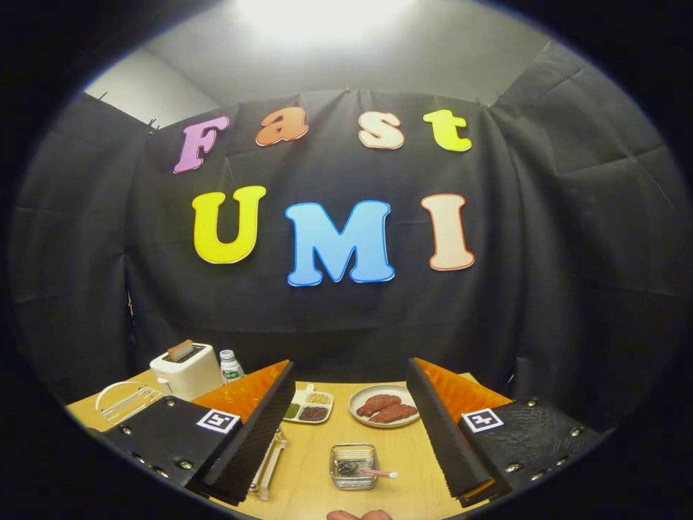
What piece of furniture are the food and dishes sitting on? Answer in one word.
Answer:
table
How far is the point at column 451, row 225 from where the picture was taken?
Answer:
Roughly 29 inches.
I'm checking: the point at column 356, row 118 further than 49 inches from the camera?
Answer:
No.
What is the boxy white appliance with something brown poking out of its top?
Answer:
a toaster
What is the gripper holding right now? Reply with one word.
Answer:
nothing
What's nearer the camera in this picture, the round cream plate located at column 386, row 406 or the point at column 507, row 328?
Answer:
The round cream plate located at column 386, row 406.
